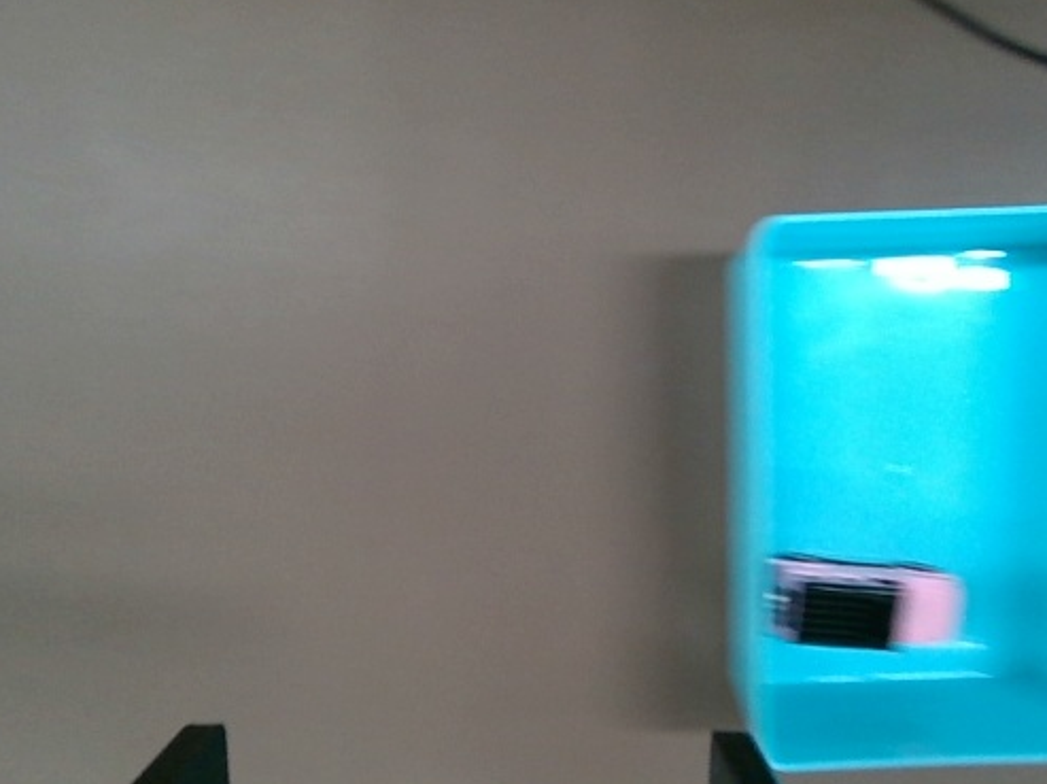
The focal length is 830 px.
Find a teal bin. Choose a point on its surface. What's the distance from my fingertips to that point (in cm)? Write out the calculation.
Where the fingertips would meet: at (475, 748), depth ≈ 16.4 cm
Teal bin: at (965, 383), depth ≈ 55.5 cm
Ahead = object depth − fingertip depth = 55.5 − 16.4 = 39.1 cm
Right of the fingertips ≈ 30.6 cm
Down from the fingertips ≈ -10.5 cm
Total distance = √(ahead² + right² + down²) = √(39.1² + 30.6² + (-10.5)²) = 50.7 cm
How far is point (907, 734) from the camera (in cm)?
50.3
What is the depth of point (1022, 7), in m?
0.526
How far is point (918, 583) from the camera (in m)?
0.520
